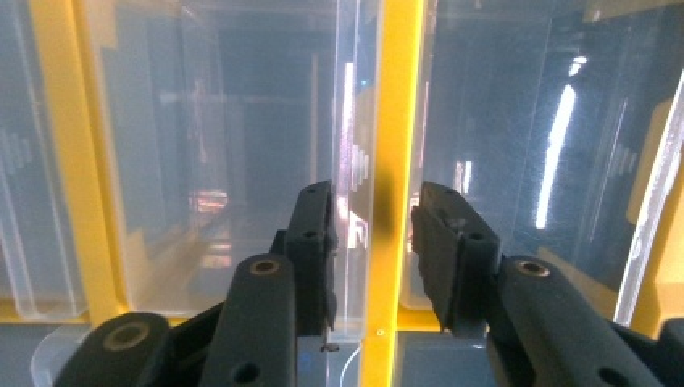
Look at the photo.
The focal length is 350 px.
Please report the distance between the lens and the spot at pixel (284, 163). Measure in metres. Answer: 0.188 m or so.
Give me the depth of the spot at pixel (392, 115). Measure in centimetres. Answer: Roughly 10.3 cm from the viewpoint.
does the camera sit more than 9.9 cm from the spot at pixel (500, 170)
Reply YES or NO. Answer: YES
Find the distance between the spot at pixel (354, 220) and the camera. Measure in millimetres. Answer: It's roughly 112 mm from the lens.
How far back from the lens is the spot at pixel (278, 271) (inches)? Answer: Approximately 2.6 in.
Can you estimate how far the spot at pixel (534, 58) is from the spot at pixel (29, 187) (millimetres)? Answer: Close to 215 mm.
